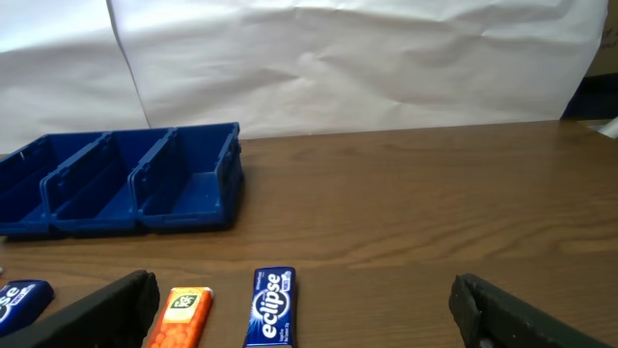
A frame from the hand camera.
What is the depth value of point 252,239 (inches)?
14.4 in.
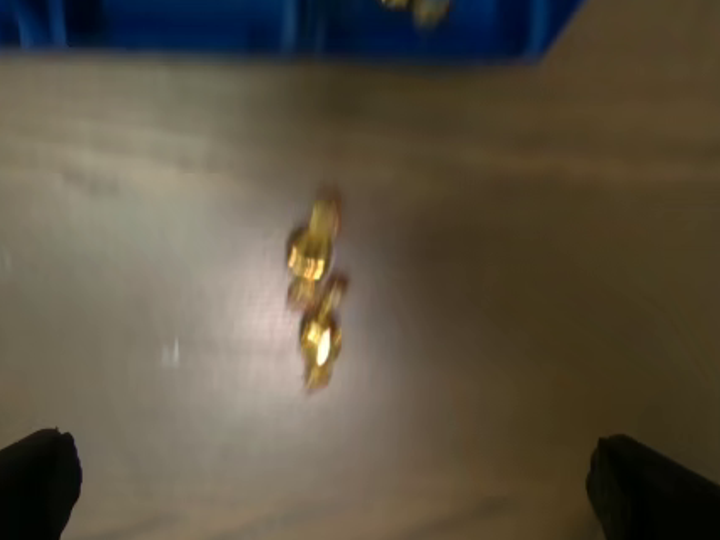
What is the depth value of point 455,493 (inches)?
12.3 in.
